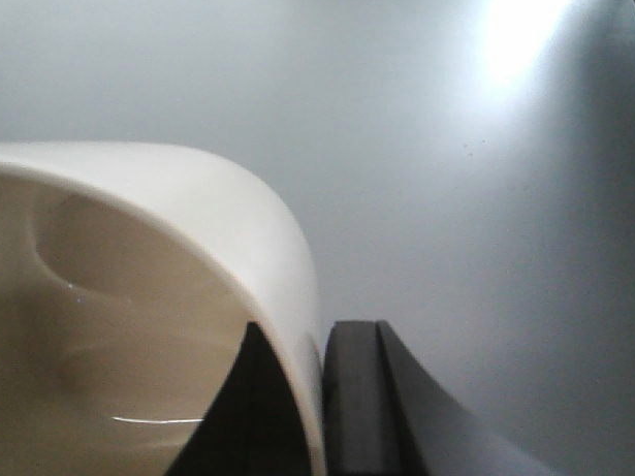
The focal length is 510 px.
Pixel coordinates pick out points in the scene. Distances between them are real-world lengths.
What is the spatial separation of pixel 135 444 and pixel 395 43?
167.3 cm

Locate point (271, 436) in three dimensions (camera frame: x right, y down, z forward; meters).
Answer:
(-0.007, 0.030, 0.080)

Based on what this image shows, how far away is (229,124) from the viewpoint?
1.468 metres

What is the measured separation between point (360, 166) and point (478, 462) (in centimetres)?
134.8

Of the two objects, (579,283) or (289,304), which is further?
(579,283)

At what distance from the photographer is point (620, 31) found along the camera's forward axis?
1.637 metres

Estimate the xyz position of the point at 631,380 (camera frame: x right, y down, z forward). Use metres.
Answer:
(0.623, 0.283, 1.034)

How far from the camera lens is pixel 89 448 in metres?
0.150

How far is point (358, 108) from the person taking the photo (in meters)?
1.514

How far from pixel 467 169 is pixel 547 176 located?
0.203 m

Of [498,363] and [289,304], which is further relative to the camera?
[498,363]

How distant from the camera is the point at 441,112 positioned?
58.66 inches

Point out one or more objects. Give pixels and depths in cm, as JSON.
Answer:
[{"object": "bare grey floor", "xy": [451, 195], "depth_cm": 131.9}, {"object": "white bin", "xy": [182, 195], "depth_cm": 9.6}]

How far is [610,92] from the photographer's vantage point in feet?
4.886

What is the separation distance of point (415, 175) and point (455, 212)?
0.505 ft

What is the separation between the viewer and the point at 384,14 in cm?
103.6

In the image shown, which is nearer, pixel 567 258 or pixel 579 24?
pixel 567 258

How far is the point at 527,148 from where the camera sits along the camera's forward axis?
1390 millimetres
